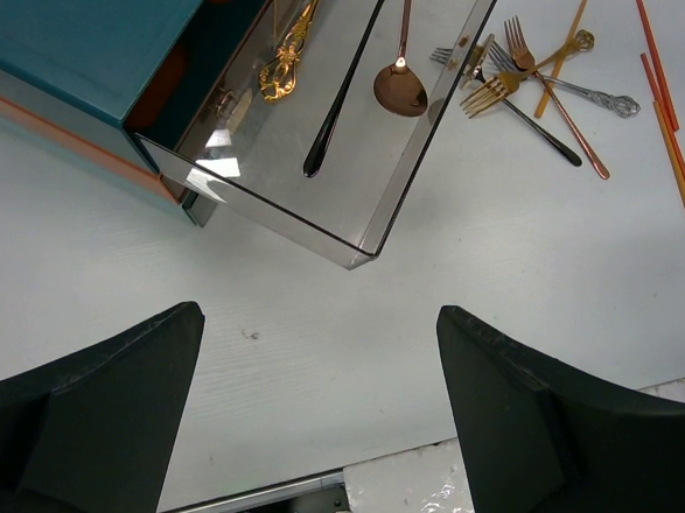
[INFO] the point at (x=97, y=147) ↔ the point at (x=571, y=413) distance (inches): 12.2
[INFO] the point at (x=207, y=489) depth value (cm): 40.8
